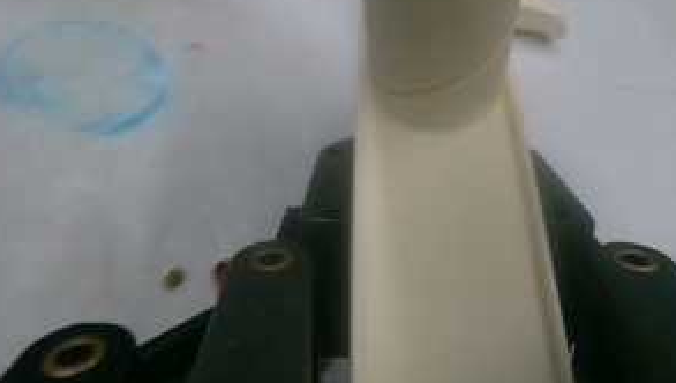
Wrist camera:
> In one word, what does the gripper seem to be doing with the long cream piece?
Holding
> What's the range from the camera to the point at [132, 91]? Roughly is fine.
Approx. 6 inches
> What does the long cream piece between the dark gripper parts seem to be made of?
It seems to be made of smooth plastic.
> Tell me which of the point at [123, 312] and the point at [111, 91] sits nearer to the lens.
The point at [123, 312]
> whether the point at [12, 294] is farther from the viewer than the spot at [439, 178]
Yep
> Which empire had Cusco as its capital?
Cusco was the capital of the Inca Empire.
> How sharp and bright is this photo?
Somewhat blurry and dim
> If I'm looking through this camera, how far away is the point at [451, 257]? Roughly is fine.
Approx. 3 inches
